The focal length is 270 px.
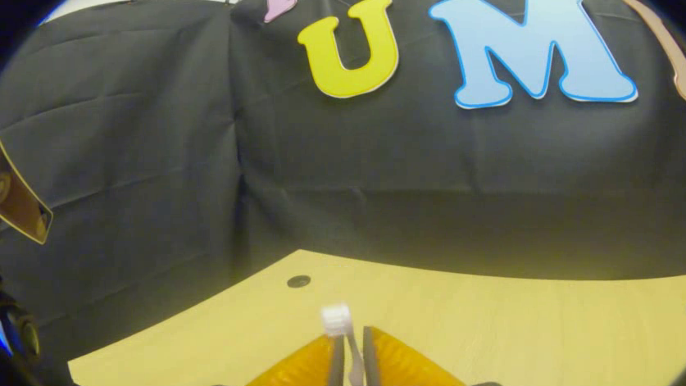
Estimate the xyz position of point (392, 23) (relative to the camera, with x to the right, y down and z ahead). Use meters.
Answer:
(0.111, -0.476, 0.513)

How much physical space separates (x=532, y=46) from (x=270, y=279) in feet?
2.605

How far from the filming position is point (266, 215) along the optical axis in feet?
2.999

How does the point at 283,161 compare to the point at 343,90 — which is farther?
the point at 283,161

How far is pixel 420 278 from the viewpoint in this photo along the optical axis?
0.492 metres

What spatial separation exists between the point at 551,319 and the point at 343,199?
590mm

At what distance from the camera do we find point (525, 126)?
37.4 cm

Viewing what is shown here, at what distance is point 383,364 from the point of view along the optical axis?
3.54 inches

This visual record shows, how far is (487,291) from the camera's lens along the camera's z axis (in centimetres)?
38.6

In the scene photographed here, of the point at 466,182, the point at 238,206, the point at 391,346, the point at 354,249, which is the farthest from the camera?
the point at 238,206

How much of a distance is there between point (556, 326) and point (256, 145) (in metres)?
0.987

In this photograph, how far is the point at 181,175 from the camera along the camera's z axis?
819mm

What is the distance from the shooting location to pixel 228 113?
92.7 cm

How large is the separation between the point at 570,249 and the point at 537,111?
0.947 feet

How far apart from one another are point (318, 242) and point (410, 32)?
70.7cm

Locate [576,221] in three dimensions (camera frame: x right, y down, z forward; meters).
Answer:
(0.407, 0.044, 0.325)

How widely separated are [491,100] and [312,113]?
49.1 cm

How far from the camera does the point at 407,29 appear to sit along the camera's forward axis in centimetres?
49.1

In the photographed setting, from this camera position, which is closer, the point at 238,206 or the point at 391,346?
the point at 391,346

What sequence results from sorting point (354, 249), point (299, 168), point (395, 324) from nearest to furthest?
point (395, 324), point (354, 249), point (299, 168)

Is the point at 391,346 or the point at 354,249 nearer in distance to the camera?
the point at 391,346

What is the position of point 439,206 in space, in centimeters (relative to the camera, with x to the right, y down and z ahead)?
(20.7, 2.9, 53.9)

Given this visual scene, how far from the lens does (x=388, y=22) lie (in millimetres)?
518
